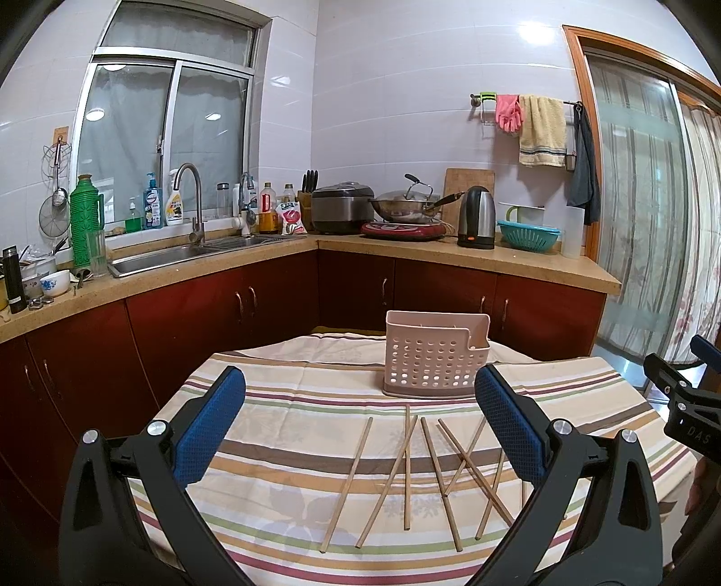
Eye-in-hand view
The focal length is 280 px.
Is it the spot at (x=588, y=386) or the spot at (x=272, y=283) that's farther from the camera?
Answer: spot at (x=272, y=283)
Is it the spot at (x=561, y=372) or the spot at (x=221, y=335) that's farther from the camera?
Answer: spot at (x=221, y=335)
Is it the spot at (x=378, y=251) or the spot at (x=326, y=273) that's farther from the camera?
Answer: spot at (x=326, y=273)
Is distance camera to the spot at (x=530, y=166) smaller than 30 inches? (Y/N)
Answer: N
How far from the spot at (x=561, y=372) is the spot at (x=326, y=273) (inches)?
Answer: 37.6
